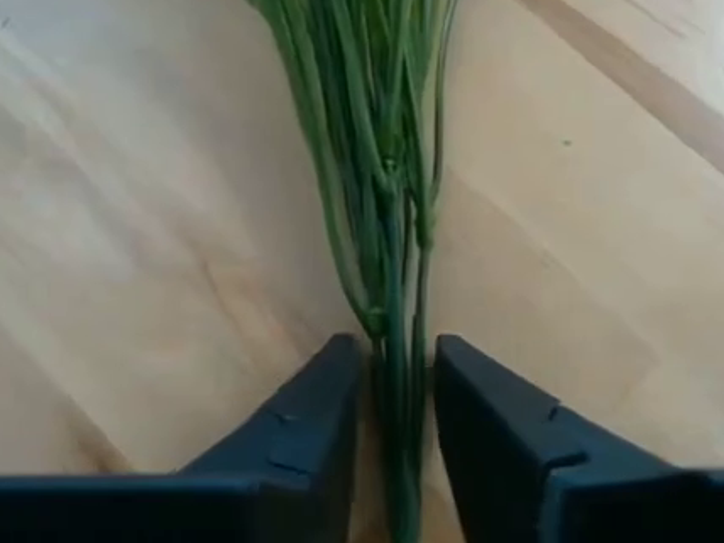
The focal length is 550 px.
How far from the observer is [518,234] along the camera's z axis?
108 mm

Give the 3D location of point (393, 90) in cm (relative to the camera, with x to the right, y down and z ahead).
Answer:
(0.6, -3.3, 10.0)

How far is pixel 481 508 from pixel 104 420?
64 mm

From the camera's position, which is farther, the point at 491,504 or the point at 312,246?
the point at 312,246

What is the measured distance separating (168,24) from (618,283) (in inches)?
4.10

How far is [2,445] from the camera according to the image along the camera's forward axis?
9.2 cm

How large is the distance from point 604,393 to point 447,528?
1.50 inches

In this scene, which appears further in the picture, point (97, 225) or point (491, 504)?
point (97, 225)

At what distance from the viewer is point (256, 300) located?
101 mm

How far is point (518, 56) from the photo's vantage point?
0.116 m

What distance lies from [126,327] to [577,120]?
0.098 meters

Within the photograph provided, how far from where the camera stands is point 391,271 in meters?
0.099

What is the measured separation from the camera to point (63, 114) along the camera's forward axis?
0.106 metres

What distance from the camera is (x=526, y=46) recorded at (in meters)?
0.117

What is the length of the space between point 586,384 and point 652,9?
8.4cm

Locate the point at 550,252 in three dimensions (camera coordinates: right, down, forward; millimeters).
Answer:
(37, -4, 108)

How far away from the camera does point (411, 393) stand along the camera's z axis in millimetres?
99

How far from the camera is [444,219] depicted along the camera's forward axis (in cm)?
10.7

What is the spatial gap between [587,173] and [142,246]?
8.8 centimetres

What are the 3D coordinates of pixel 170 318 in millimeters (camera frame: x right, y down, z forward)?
(-35, 9, 99)
